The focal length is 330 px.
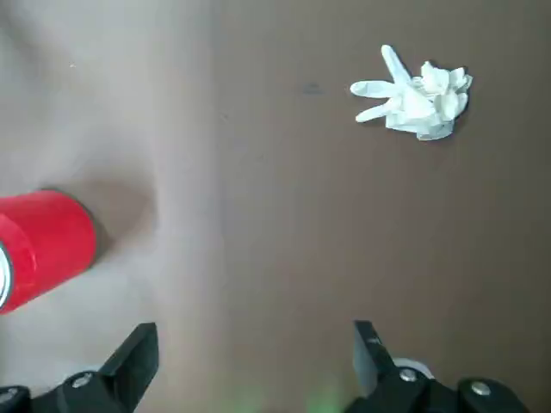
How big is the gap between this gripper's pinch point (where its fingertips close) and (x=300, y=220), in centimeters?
49.3

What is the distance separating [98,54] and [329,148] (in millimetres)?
460

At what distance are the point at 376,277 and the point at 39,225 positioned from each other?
59.9cm

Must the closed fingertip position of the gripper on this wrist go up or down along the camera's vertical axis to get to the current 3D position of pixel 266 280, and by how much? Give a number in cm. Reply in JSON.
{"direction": "down", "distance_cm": 9.0}

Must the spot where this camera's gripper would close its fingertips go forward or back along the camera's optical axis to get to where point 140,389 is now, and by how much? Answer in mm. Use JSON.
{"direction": "back", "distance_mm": 35}

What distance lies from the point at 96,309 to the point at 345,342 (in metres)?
0.522

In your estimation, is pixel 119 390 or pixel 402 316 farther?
pixel 402 316

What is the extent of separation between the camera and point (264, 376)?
702 millimetres

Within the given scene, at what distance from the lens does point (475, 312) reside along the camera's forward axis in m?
0.660

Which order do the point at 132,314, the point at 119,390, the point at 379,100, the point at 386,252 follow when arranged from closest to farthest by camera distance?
the point at 119,390, the point at 379,100, the point at 386,252, the point at 132,314

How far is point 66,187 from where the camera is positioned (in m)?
0.652

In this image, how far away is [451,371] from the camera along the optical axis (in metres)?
0.682

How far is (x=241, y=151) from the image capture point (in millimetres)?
628

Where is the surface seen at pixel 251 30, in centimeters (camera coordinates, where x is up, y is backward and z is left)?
(31.8, -59.3, 4.4)

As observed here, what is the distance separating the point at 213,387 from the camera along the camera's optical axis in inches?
28.00

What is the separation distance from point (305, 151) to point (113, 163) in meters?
0.370

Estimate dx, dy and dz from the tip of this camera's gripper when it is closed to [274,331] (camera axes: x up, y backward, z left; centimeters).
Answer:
(-20.0, -52.8, -0.4)

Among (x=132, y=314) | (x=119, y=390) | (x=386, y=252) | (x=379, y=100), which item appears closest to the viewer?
(x=119, y=390)

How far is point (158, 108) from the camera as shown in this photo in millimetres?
621

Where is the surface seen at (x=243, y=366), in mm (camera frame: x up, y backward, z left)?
(-334, -700, 70)

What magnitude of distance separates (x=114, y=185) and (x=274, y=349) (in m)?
0.463

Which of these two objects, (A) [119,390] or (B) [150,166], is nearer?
(A) [119,390]

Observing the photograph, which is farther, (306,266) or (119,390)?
(306,266)

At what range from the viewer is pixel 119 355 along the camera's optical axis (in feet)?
0.366

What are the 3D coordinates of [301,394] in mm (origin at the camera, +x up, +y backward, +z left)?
(-398, -705, -54)

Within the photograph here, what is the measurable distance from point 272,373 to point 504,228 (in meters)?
0.547

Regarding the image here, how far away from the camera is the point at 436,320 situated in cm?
66.6
